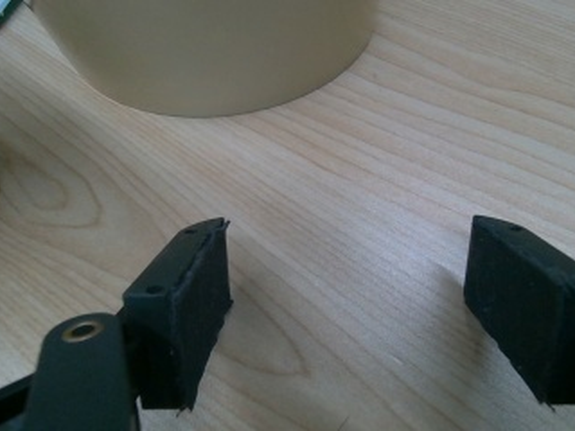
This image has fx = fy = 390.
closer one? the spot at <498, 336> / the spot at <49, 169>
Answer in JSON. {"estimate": "spot at <498, 336>"}
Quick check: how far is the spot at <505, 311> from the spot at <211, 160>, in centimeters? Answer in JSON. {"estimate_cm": 9.7}
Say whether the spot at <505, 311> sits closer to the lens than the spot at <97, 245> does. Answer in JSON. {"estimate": true}
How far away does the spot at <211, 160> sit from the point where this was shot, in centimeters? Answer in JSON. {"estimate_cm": 13.1}
